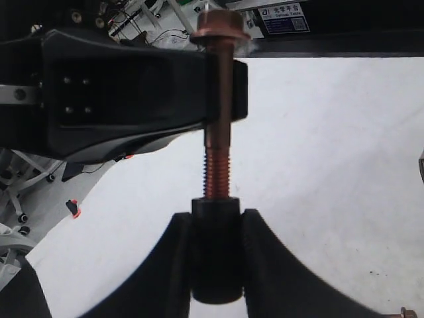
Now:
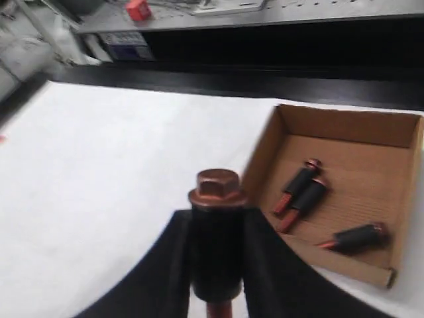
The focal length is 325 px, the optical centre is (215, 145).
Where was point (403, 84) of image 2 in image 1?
out of view
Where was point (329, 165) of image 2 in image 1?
out of view
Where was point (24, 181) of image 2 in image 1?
hidden
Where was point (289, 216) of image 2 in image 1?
out of view
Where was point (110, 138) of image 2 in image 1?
hidden
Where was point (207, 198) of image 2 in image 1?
moved
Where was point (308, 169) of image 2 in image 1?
out of view
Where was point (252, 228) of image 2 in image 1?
on the gripper
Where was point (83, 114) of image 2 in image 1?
hidden
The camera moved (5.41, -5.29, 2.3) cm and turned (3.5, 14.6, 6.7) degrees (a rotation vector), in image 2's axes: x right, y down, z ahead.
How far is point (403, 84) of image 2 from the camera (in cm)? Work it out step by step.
Match in image 1: out of view, so can't triangulate
Depth by eye ≈ 43.8 cm
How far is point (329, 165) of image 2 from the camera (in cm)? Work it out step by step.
Match in image 1: out of view, so can't triangulate
Depth by eye ≈ 37.3 cm
